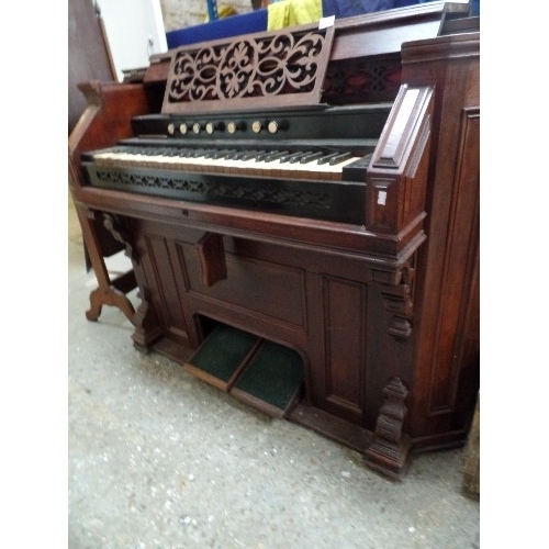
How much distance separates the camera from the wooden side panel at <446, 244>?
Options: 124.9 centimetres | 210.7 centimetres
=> 124.9 centimetres
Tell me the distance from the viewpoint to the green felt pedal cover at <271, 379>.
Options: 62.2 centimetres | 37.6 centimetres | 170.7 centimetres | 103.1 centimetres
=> 170.7 centimetres
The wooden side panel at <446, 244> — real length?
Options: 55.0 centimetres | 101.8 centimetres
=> 101.8 centimetres
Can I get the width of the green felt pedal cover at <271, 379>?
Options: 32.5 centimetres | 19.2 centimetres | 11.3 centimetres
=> 19.2 centimetres
